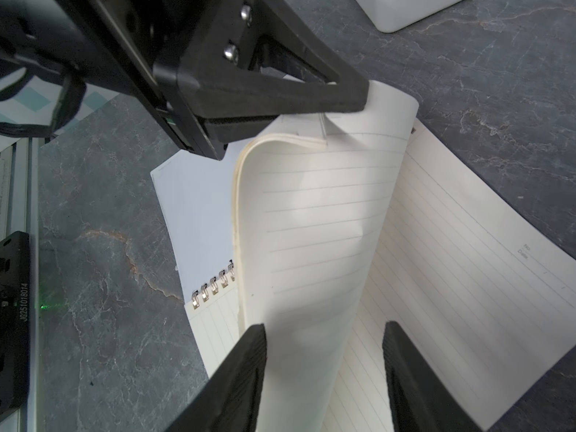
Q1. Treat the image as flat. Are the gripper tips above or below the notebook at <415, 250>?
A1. below

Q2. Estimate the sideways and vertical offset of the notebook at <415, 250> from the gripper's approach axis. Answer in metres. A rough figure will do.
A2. 0.08 metres to the right / 0.03 metres down

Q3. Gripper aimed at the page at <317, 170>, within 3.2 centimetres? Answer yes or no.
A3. no

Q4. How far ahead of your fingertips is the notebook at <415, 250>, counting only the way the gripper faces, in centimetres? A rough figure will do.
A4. 11 centimetres

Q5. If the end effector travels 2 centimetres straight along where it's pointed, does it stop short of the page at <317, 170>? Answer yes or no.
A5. yes

